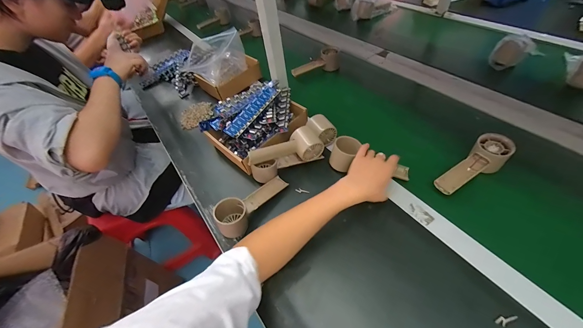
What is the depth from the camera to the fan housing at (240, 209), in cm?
48.5
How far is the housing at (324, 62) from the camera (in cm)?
77.5
